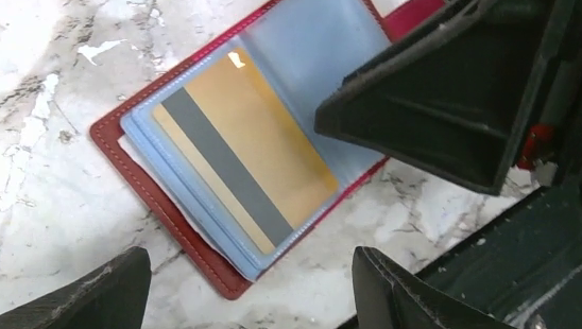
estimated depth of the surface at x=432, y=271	27.6 cm
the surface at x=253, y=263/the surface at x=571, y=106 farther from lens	the surface at x=253, y=263
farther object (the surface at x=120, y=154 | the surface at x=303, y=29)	the surface at x=303, y=29
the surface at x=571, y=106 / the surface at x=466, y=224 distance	14.2 cm
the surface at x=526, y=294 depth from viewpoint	30.3 cm
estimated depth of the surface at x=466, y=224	28.6 cm
